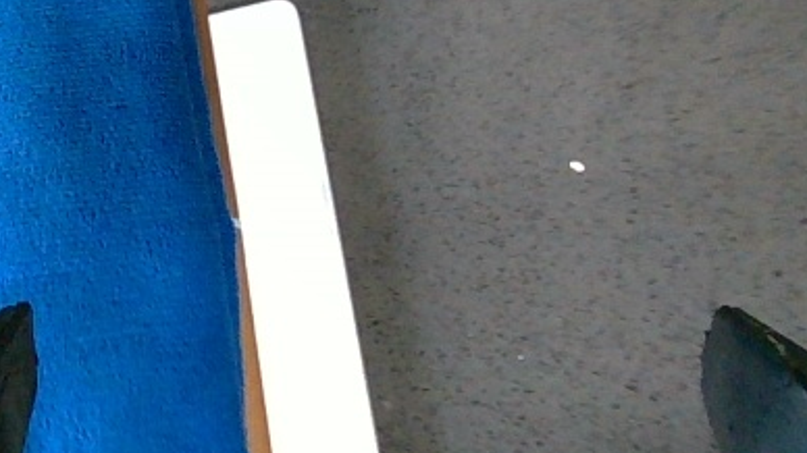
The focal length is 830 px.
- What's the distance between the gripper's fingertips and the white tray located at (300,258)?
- 28.9cm
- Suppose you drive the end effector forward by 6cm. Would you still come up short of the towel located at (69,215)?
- Yes
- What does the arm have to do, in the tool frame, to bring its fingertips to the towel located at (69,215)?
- 7.2cm to the left, 6.5cm down, 12.6cm forward
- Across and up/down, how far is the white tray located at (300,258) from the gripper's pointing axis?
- 0.2cm to the left, 16.4cm down
